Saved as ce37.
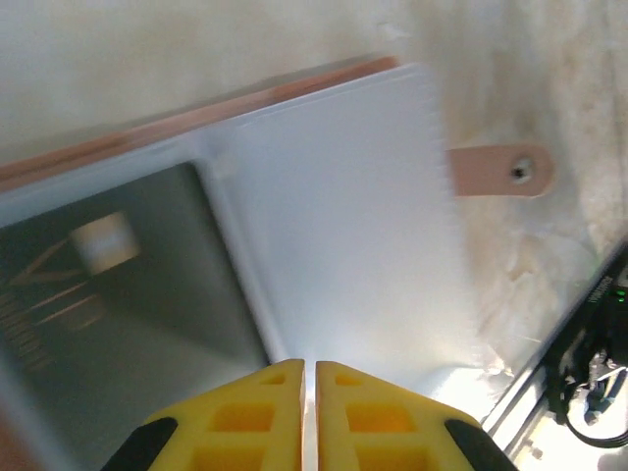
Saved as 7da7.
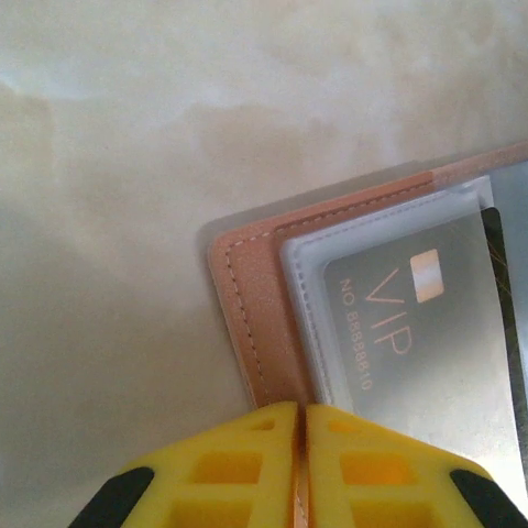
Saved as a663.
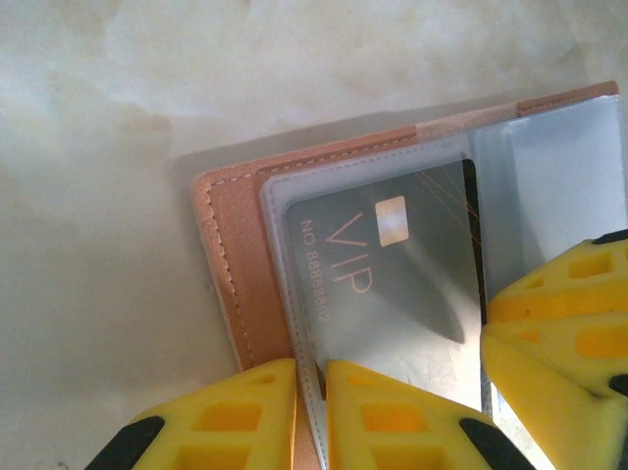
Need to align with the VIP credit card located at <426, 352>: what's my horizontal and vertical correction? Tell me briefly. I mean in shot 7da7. Roughly 2.9 centimetres right and 0.9 centimetres up.
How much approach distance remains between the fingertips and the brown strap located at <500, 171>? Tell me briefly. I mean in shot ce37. Around 7.8 centimetres forward.
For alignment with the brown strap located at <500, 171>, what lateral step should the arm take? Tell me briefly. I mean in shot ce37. Looks like 7.4 centimetres right.
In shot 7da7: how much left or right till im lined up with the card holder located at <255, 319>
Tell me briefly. Maybe 0.9 centimetres left.
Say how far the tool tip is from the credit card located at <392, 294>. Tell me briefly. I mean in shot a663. Looks like 2.9 centimetres.
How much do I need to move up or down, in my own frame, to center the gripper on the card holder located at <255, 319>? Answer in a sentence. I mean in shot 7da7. It's 2.3 centimetres up.
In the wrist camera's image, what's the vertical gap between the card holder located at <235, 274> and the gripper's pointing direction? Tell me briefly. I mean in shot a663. Looks like 2.7 centimetres up.
